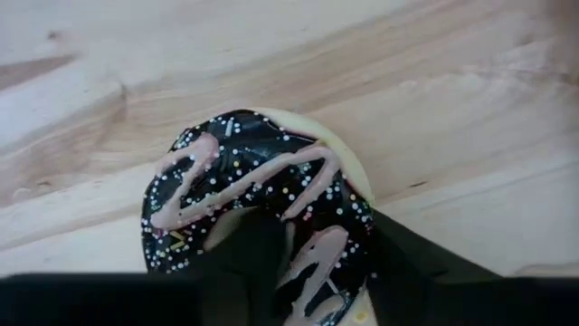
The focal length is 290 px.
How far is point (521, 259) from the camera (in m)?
0.12
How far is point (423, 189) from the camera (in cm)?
11.5
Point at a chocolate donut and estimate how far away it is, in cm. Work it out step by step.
Location: (244, 161)
Edges: (156, 168), (367, 248)
Apparent size = √((367 - 156)² + (248 - 168)²) = 226 px
Real size ≈ 7.0 cm
Depth = focal length · real size / apparent size = 290 · 7.0 / 226 = 9.0 cm
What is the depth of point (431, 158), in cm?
11.4
